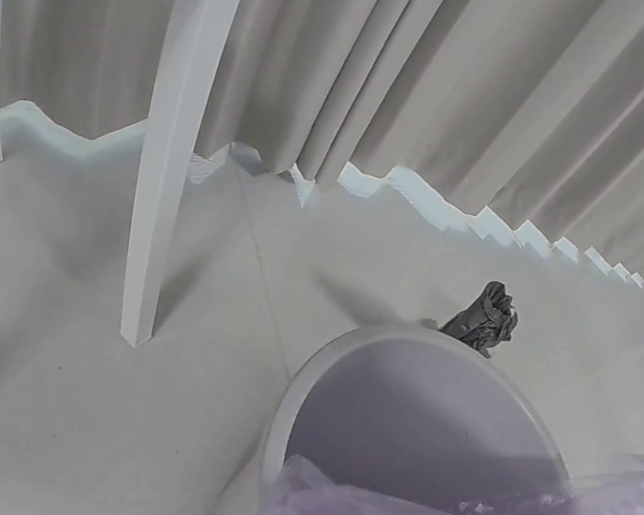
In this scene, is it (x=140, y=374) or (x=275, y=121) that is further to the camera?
(x=275, y=121)

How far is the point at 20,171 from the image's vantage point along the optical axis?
0.504 meters

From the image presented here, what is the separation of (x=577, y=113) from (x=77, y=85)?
3.151 ft

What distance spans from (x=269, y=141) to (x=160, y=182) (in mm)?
428

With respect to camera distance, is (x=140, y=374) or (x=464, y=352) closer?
(x=464, y=352)

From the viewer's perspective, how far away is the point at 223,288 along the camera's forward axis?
52.4 cm

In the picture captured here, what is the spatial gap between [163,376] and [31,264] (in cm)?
21.5

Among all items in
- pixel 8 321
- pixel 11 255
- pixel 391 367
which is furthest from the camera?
pixel 11 255

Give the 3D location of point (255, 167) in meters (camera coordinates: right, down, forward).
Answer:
(-0.119, -0.166, 0.739)

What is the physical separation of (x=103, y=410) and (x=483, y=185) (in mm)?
835

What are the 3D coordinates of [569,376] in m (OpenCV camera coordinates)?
(0.540, 0.234, 0.778)

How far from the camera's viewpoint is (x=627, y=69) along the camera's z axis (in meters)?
0.737

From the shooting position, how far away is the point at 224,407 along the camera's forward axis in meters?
0.408

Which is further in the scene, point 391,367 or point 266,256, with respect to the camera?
point 266,256

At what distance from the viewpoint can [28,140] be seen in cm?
55.2

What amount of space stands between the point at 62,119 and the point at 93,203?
0.161 metres

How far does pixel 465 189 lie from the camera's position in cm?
89.2

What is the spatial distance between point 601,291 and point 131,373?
1403mm

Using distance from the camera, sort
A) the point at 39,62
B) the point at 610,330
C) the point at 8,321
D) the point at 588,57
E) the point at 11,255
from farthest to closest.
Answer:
the point at 610,330, the point at 588,57, the point at 39,62, the point at 11,255, the point at 8,321

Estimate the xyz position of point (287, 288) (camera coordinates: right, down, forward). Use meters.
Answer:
(-0.049, 0.043, 0.574)

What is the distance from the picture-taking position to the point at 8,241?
422mm

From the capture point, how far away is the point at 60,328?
15.11 inches

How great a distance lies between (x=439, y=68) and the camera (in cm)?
69.2
